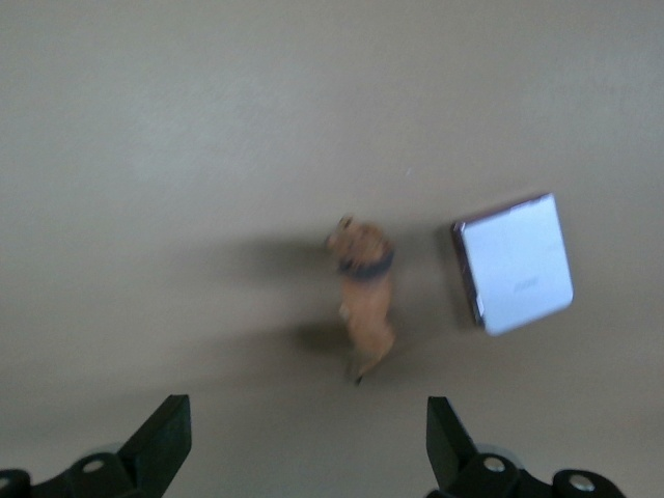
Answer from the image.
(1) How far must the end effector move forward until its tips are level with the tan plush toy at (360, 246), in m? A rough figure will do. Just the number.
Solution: 0.07
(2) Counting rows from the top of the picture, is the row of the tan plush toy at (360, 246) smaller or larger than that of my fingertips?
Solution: smaller
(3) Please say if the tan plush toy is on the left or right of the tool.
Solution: right
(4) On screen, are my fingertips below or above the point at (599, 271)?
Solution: below
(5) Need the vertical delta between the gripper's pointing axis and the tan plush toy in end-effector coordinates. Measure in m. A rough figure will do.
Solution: 0.06 up
